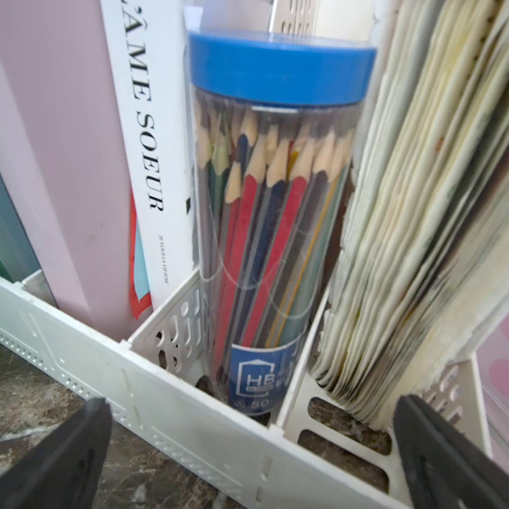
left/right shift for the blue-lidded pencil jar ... 0.7 cm right
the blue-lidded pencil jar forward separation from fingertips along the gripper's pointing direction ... 3.3 cm
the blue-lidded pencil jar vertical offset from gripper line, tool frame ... 8.8 cm up
